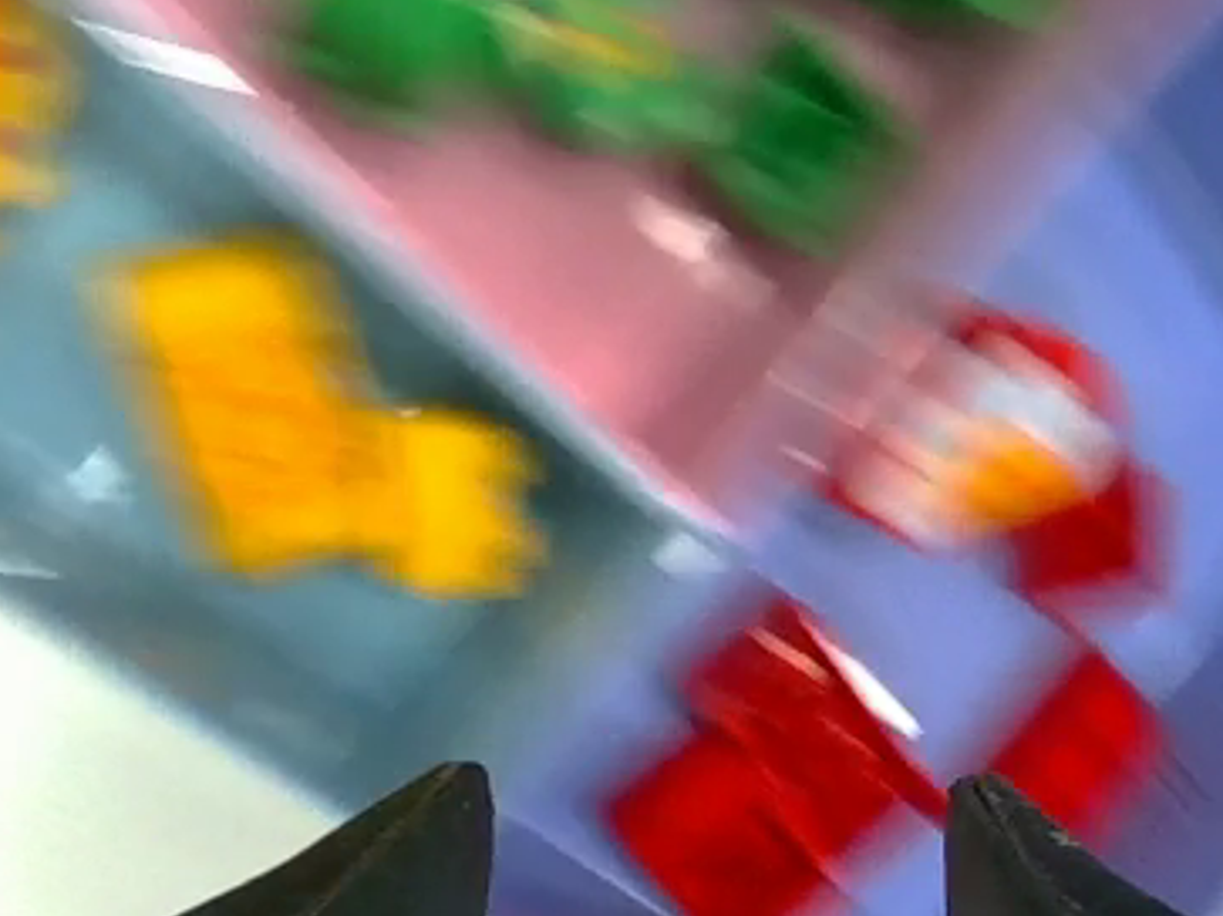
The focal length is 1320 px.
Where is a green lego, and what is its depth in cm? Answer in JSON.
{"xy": [813, 139], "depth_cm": 25.0}
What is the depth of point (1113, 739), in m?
0.333
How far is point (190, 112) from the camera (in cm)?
22.7
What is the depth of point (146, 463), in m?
0.242
